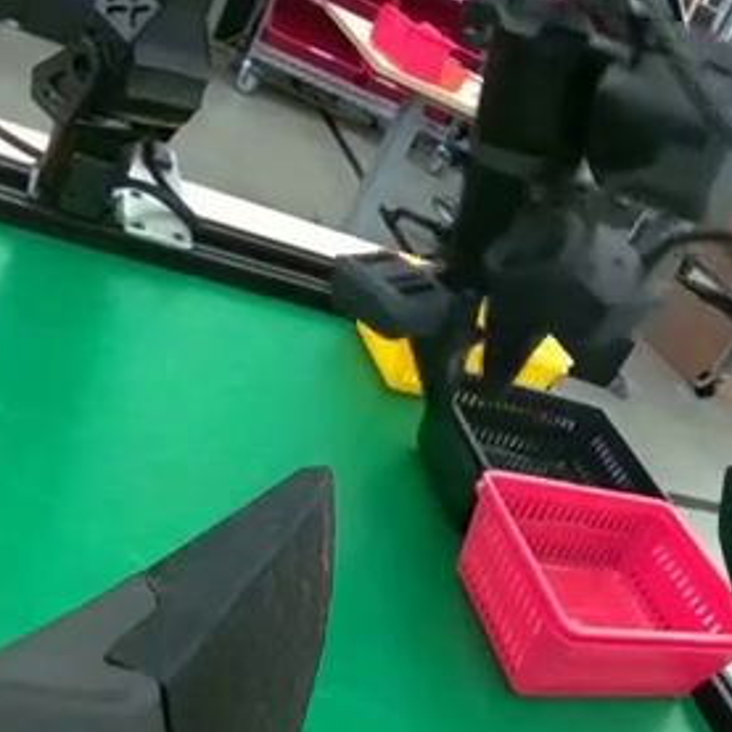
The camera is 28.9 centimeters above the tabletop.
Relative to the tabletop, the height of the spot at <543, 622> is 4.7 centimeters.
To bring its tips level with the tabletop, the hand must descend 23.5 centimeters.
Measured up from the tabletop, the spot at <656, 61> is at 28.3 centimeters.
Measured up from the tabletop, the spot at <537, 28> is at 27.0 centimeters.
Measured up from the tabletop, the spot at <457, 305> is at 14.4 centimeters.
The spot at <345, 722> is 0.0 centimeters above the tabletop.
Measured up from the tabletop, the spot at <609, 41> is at 28.1 centimeters.
